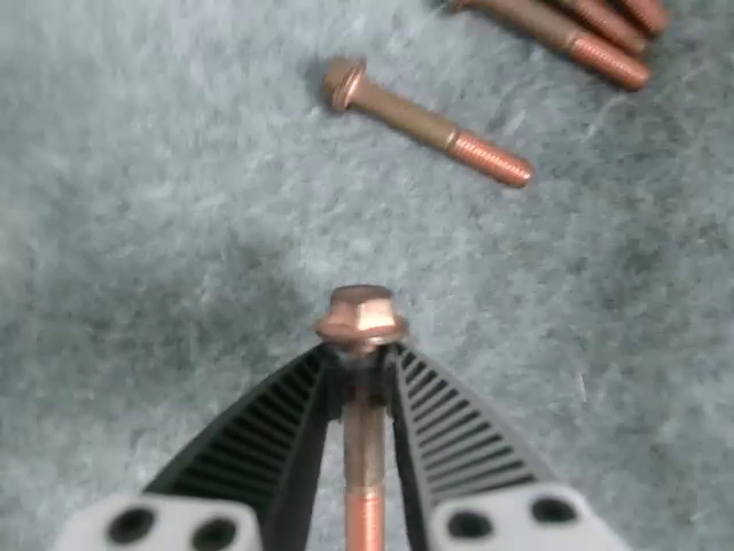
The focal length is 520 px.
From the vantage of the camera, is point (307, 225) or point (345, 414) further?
point (307, 225)

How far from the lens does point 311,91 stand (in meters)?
0.18

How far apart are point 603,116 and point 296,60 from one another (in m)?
0.11

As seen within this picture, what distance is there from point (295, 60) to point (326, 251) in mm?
70

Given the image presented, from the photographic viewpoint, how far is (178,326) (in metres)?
0.17

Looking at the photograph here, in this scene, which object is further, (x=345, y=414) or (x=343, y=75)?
(x=343, y=75)

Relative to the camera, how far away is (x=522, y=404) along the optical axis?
16.9 centimetres

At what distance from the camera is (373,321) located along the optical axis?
11.7 centimetres

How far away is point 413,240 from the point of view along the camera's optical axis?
0.578 feet

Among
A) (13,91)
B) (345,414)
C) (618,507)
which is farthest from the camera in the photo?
(13,91)

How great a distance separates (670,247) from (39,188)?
217mm

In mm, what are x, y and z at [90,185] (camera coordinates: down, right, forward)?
(-31, -97, 182)

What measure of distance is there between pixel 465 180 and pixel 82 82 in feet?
0.47

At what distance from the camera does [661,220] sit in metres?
0.17

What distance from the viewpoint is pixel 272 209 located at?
17.9 cm

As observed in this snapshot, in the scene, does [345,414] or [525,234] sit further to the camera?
[525,234]

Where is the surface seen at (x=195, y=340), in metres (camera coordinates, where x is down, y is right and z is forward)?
(0.022, -0.058, 0.175)

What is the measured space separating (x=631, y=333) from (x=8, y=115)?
0.23 m

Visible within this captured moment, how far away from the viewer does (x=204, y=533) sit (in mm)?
70

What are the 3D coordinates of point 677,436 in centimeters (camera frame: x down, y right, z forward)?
(5.2, 9.9, 16.6)

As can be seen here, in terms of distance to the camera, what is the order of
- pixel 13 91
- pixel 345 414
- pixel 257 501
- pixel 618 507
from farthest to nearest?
pixel 13 91
pixel 618 507
pixel 345 414
pixel 257 501

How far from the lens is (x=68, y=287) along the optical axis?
17.8 centimetres

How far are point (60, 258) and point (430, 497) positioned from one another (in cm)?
15.9
